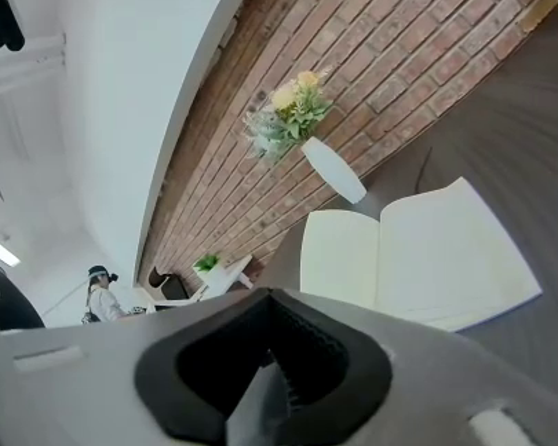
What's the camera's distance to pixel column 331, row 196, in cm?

Approx. 73.1 cm

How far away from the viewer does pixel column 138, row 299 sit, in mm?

Approx. 3073 mm

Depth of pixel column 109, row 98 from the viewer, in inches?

Approx. 30.4 in

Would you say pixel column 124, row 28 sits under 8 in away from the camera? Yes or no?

No

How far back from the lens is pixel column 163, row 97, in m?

Approx. 0.625 m

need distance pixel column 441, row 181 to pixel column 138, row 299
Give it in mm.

Approx. 4061 mm

